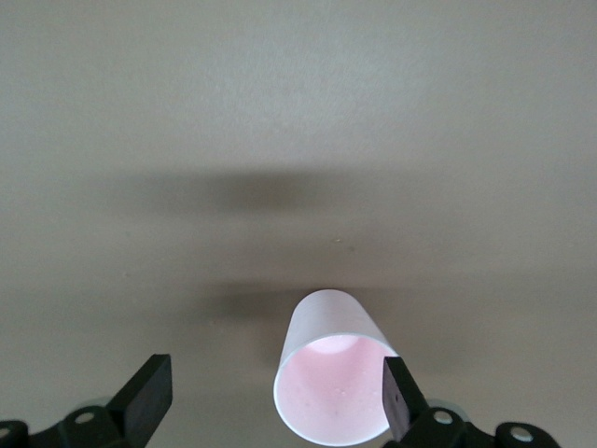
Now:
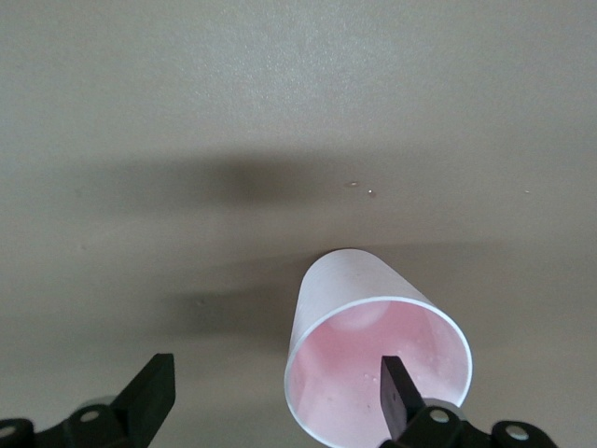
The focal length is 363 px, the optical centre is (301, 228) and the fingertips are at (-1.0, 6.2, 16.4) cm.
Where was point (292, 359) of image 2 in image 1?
[281, 370]
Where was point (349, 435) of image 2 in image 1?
[320, 433]
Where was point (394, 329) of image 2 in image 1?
[360, 358]
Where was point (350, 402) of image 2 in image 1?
[322, 409]
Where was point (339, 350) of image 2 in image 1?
[317, 368]
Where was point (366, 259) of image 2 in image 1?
[345, 299]
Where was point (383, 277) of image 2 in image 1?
[357, 318]
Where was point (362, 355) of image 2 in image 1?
[335, 373]
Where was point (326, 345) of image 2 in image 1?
[308, 363]
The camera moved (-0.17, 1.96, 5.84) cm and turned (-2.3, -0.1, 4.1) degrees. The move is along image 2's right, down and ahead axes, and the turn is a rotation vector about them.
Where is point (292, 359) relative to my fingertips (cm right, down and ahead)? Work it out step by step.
Match in image 1: (281, 370)
Lens distortion: small
Corrected for the turn = (281, 370) rotated by (2.3, 0.1, -4.1) degrees = (291, 354)
Disparity in y = 354 - 359 = -5 px, too small to triangulate
Depth ≈ 13.6 cm
Right of the camera = (x - centre x) · depth / focal length = (292 - 301) · 13.6 / 363 = -0.3 cm
Down from the camera = (y - centre y) · depth / focal length = (359 - 228) · 13.6 / 363 = 4.9 cm
Offset = (right, down, depth) - fingertips = (-0.3, 4.9, 13.6) - (-1.0, 6.2, 16.4) = (0.7, -1.3, -2.8) cm
Between the fingers? maybe
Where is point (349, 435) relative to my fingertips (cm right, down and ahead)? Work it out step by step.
Match in image 1: (320, 433)
Lens distortion: small
Corrected for the turn = (320, 433) rotated by (2.3, 0.1, -4.1) degrees = (334, 412)
Disparity in y = 412 - 435 = -23 px
Pixels from centre = 412 - 228 = 184 px
Depth = (focal length · move down - pixels from centre · move ahead) / disparity = (363 · 1.96 - 184 · 5.84) / (-23) = (711.48 - 1074.56) / (-23) = -363.08 / (-23) = 15.8 cm
Right of the camera = (x - centre x) · depth / focal length = (349 - 301) · 15.8 / 363 = 2.1 cm
Down from the camera = (y - centre y) · depth / focal length = (435 - 228) · 15.8 / 363 = 9.0 cm
Offset = (right, down, depth) - fingertips = (2.1, 9.0, 15.8) - (-1.0, 6.2, 16.4) = (3.1, 2.8, -0.6) cm
Between the fingers? no
